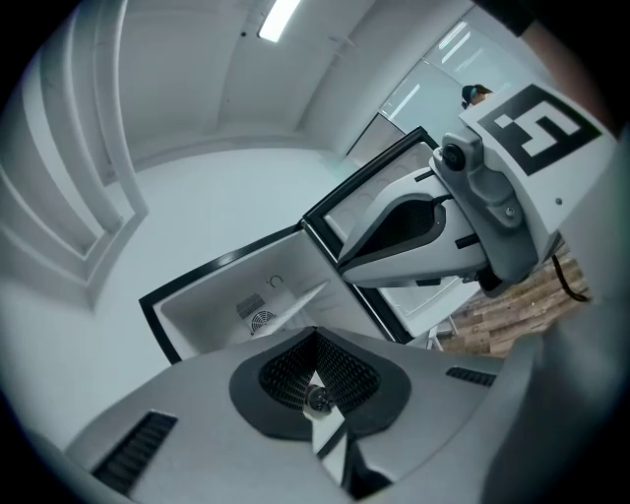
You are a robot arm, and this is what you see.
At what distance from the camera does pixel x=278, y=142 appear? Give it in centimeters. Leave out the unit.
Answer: 168.6
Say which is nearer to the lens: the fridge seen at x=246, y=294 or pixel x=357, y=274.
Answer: pixel x=357, y=274
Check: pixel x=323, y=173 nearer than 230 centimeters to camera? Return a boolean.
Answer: True
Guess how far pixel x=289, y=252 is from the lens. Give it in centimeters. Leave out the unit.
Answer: 45.2
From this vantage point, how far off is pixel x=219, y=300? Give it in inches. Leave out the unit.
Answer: 14.4
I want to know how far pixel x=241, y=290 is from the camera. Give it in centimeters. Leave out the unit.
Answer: 43.6
